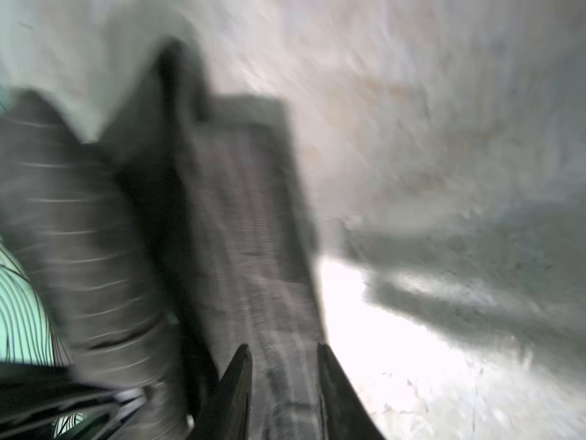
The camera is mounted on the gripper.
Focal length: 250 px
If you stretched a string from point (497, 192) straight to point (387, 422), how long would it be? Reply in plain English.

My estimate is 109 mm.

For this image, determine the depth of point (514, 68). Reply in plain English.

Approximately 65 mm.

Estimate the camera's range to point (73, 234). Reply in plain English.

Approximately 96 mm.

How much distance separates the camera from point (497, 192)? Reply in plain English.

About 74 mm.

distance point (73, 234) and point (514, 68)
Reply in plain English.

Straight line: 154 mm.

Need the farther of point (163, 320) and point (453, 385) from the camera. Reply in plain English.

point (163, 320)

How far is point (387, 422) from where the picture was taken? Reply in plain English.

It's 120 mm away.

